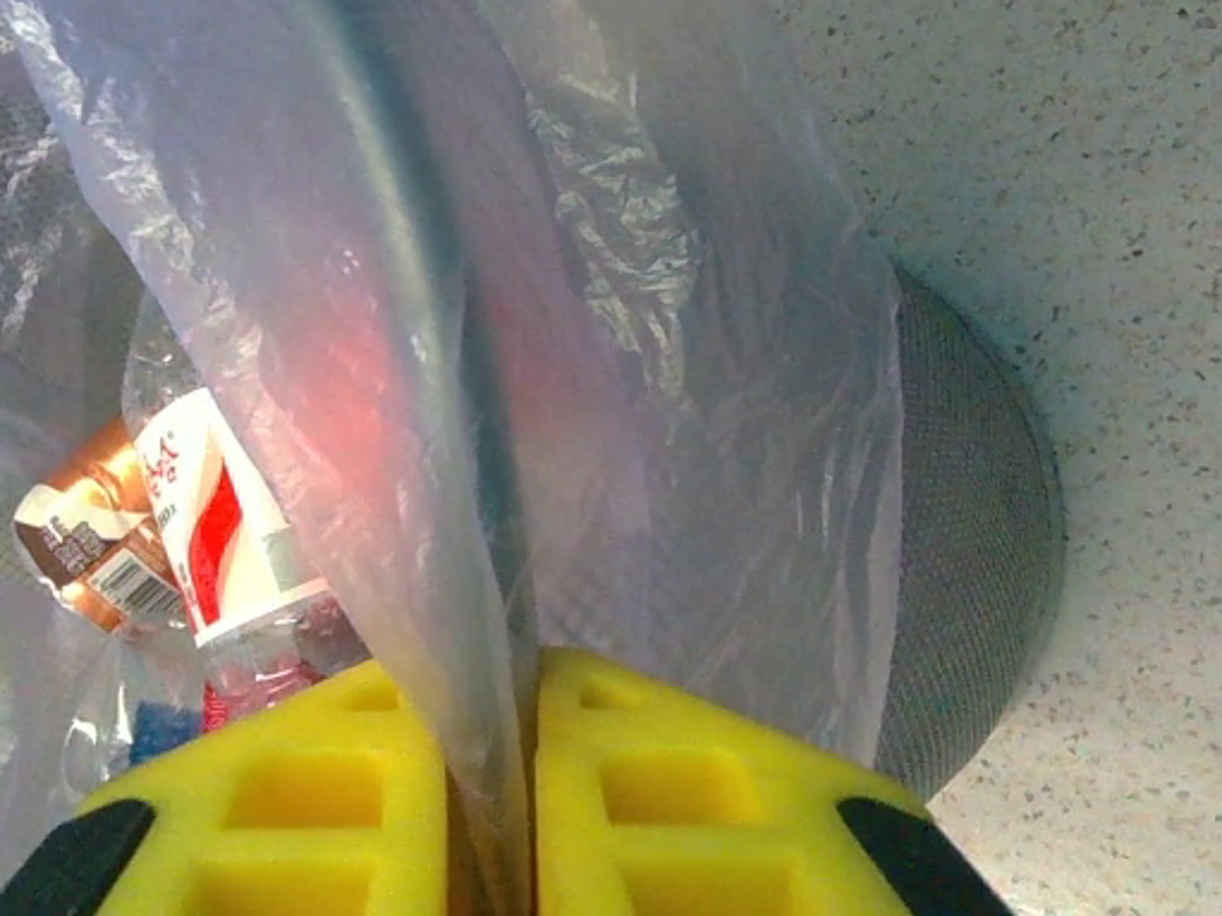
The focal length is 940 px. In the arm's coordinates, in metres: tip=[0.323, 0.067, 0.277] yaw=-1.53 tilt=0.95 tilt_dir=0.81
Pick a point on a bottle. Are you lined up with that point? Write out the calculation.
Bottle: at (237, 603)
Where the gripper would land if it went straight down: (1109, 564)
Offset right in the picture ≈ -0.109 m
Offset up in the picture ≈ -0.001 m
Picture right, in the arm's axes = (cos(yaw), sin(yaw)) = (cos(-1.53), sin(-1.53)) = (0.041, -0.999)
Picture up, in the arm's axes = (-sin(yaw), cos(yaw)) = (0.999, 0.041)
Move = offset right * picture right + offset up * picture up = -0.109 * (0.041, -0.999) + (-0.001) * (0.999, 0.041) = (-0.005, 0.109) m
Target = tip + move = (0.323, 0.067) + (-0.005, 0.109) = (0.318, 0.176) m
Length of the move = sqrt((-0.005)^2 + 0.109^2) = 0.109 m
Lined up (within 0.02 m)? 0.109 >= 0.02, so no
